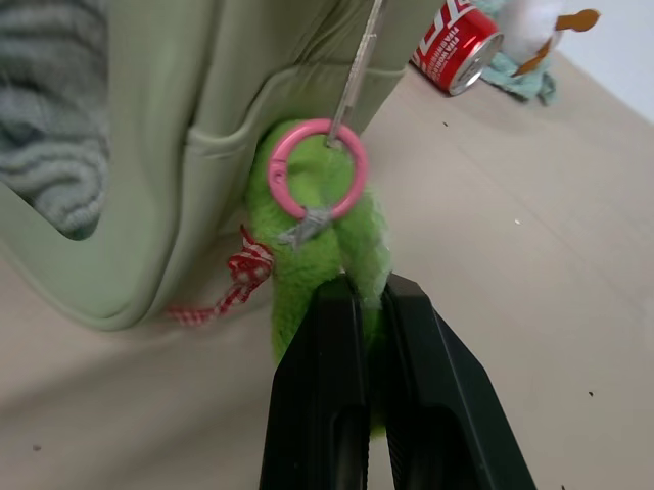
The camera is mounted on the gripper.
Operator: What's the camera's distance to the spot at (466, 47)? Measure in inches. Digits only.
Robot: 12.0
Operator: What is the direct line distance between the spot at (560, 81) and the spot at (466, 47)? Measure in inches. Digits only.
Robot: 7.4
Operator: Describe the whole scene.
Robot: A black gripper holds a fuzzy green plush item with a pink ring attached, next to a pale green container with grey fabric inside. A red can and a white plush-like object with orange parts sit near the top right on a light surface. A red and white checkered ribbon lies beside the green plush.
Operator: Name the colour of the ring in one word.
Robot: Pink
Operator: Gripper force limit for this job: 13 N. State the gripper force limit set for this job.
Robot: 13 N
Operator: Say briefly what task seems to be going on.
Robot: Gripping a green plush keychain
